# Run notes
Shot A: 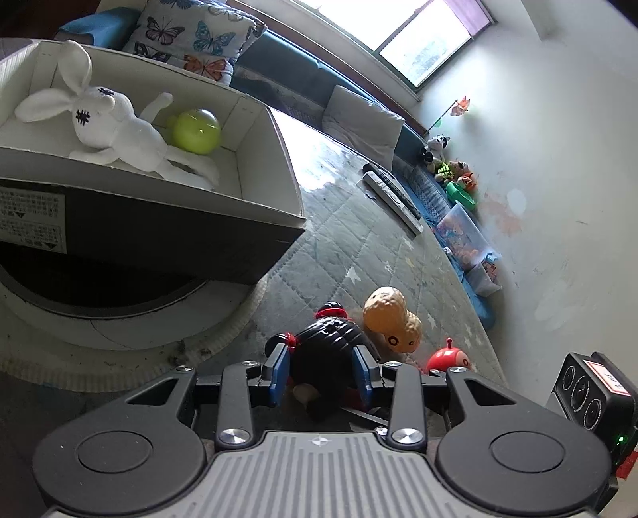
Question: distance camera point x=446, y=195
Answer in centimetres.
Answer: 200.9 centimeters

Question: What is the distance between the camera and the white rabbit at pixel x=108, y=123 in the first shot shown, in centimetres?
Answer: 16.1 centimeters

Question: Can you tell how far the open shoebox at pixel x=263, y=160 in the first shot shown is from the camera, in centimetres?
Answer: 25.6 centimeters

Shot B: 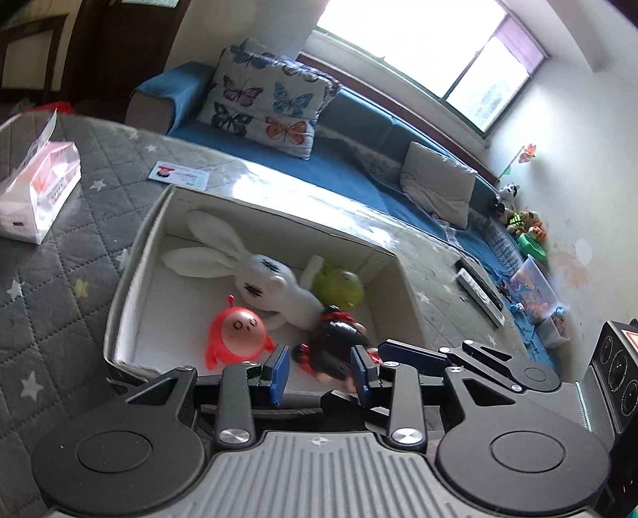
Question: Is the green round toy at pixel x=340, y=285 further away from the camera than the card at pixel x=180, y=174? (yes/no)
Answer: no

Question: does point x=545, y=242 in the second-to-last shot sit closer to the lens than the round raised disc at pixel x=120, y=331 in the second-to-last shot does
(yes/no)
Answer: no

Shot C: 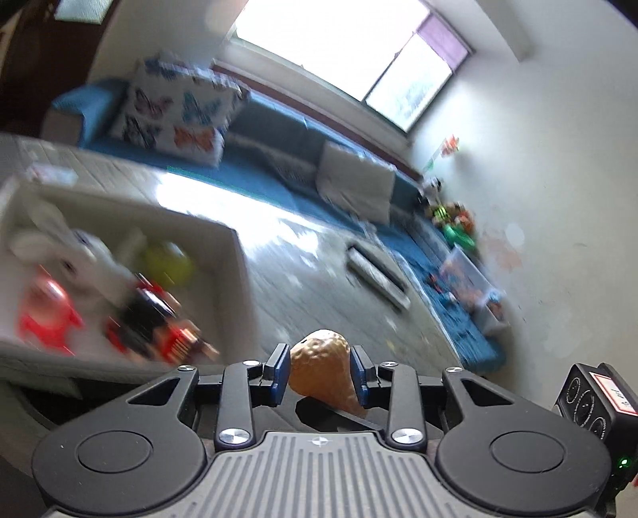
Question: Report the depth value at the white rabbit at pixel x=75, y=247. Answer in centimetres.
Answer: 20.1 centimeters

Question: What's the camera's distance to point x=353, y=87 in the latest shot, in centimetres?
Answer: 235.8 centimeters

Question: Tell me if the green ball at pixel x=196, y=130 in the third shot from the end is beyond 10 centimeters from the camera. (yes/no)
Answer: yes

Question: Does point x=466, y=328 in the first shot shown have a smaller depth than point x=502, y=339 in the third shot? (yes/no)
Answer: yes

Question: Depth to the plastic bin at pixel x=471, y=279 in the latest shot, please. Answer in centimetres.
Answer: 174.9 centimeters

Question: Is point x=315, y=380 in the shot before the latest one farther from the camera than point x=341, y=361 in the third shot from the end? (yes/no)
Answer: yes

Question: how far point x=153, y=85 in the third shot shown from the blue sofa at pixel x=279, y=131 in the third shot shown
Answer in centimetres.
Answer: 84.1 centimeters

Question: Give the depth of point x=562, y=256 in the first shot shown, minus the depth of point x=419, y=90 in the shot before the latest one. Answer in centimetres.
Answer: -62.2 centimeters

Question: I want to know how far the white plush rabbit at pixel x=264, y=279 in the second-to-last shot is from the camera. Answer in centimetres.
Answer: 26.8 centimeters

